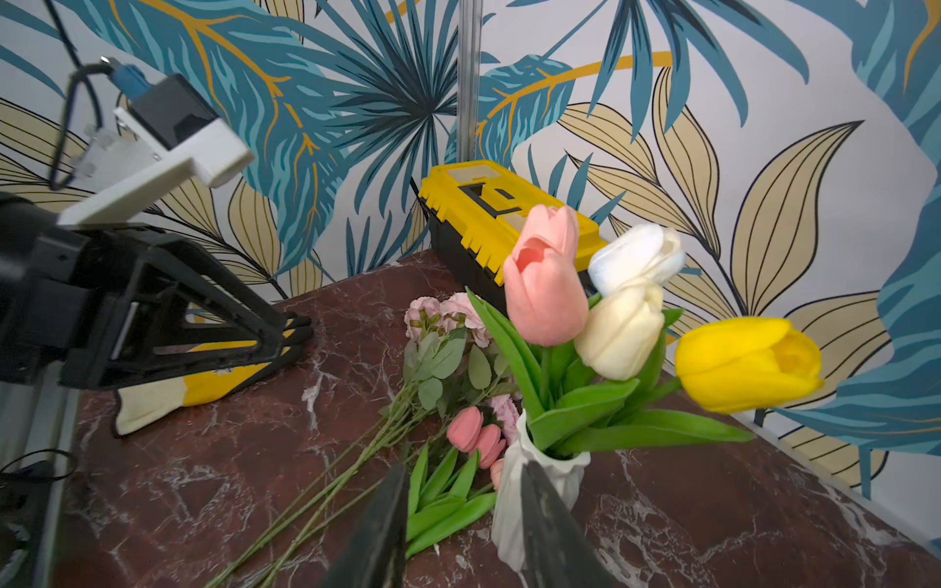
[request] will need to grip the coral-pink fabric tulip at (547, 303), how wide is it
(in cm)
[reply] 2.8
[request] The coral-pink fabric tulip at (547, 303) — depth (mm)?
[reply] 129
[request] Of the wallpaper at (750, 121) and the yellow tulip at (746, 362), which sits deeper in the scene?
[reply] wallpaper
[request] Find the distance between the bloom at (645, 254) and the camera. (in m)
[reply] 0.153
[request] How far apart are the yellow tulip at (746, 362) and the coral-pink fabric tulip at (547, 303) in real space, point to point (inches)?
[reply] 2.9
